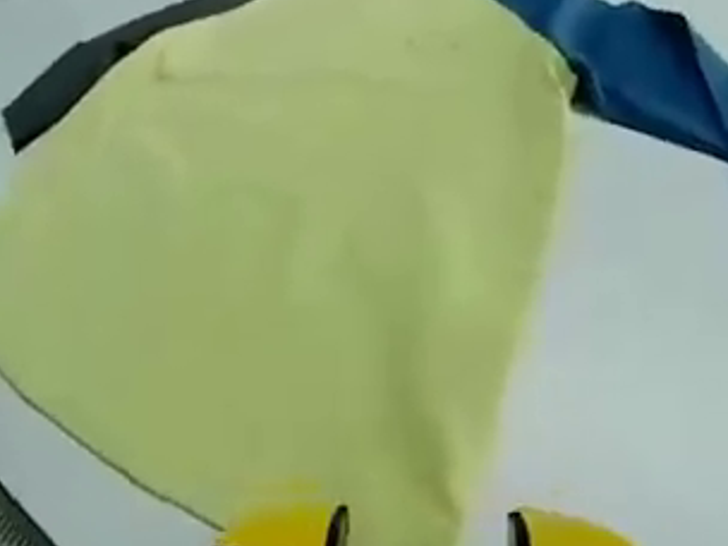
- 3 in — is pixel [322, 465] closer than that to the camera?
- no
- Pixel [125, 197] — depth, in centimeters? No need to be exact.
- 26 cm
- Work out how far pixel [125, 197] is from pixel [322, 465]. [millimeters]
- 188 mm
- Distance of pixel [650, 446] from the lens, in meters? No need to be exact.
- 0.14 m
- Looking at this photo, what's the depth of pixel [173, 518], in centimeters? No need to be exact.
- 15 cm
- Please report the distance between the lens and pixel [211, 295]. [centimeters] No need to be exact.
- 21 cm
